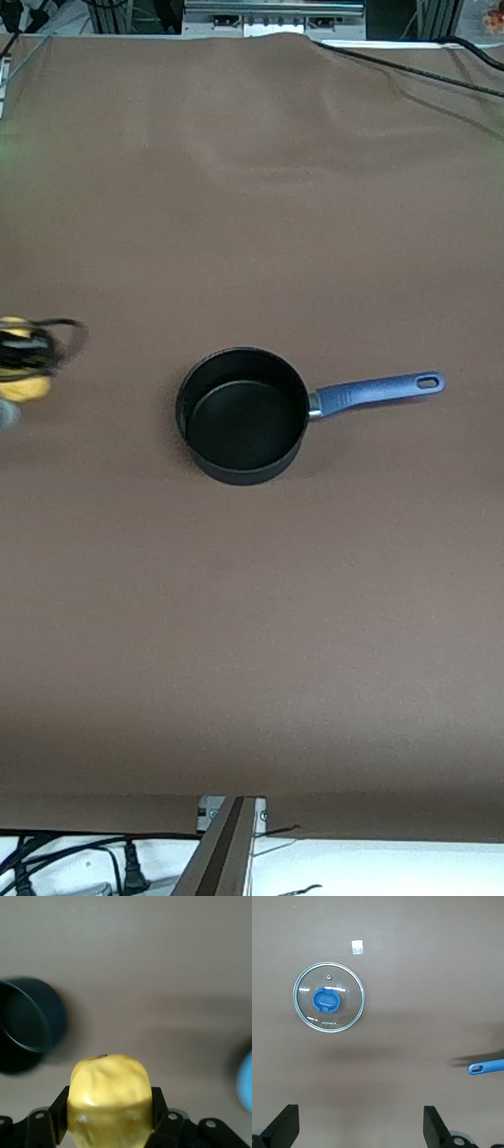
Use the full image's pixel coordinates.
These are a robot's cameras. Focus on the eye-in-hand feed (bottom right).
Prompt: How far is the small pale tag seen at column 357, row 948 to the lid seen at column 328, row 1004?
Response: about 5.8 in

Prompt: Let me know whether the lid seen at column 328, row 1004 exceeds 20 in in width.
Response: no

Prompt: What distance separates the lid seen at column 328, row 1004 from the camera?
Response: about 18.7 in

